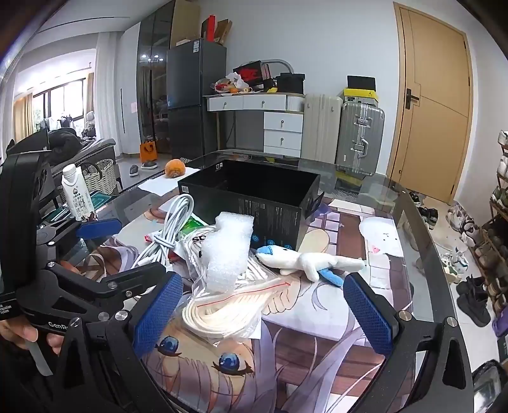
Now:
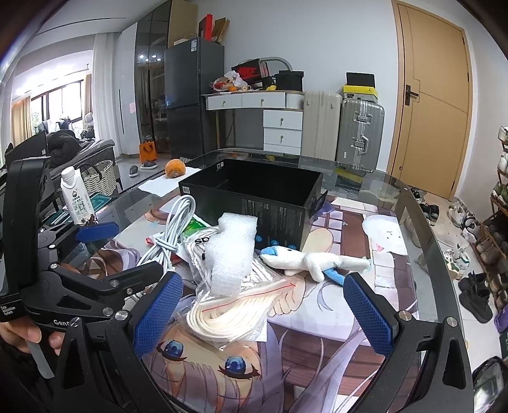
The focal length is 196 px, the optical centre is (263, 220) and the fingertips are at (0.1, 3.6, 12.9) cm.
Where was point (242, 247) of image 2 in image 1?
[238, 245]
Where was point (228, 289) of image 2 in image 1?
[223, 285]
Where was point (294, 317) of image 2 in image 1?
[288, 316]
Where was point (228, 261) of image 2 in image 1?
[223, 258]
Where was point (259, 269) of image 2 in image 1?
[255, 267]
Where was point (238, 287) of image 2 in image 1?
[232, 283]
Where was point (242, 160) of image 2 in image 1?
[241, 161]
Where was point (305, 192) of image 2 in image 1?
[302, 193]
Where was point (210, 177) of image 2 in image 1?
[209, 177]
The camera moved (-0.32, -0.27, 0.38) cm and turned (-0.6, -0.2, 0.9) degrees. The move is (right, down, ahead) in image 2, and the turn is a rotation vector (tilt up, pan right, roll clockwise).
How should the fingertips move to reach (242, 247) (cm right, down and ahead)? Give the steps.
Match in image 1: (238, 245)
Lens distortion: small
Without the rotation = (238, 245) rotated by (0.6, 0.2, -0.9) degrees = (239, 243)
Disparity in y = 243 - 247 = -4 px, too small to triangulate
Depth by eye ~ 15.6 cm
Right of the camera = (x - centre x) * depth / focal length = (242 - 263) * 15.6 / 196 = -1.7 cm
Down from the camera = (y - centre y) * depth / focal length = (247 - 220) * 15.6 / 196 = 2.1 cm
From the fingertips = (right, down, depth) - fingertips = (-1.7, 2.1, 15.6) - (0.1, 3.6, 12.9) = (-1.8, -1.5, 2.7) cm
Is that point where the fingertips would close? no
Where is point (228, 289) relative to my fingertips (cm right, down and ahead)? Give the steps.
Match in image 1: (223, 285)
Lens distortion: small
Without the rotation = (223, 285) rotated by (0.6, 0.2, -0.9) degrees = (225, 283)
Disparity in y = 283 - 289 = -6 px, too small to triangulate
Depth by eye ~ 13.4 cm
Right of the camera ~ -2.5 cm
Down from the camera ~ 5.0 cm
From the fingertips = (right, down, depth) - fingertips = (-2.5, 5.0, 13.4) - (0.1, 3.6, 12.9) = (-2.6, 1.4, 0.5) cm
Is that point where the fingertips would close? maybe
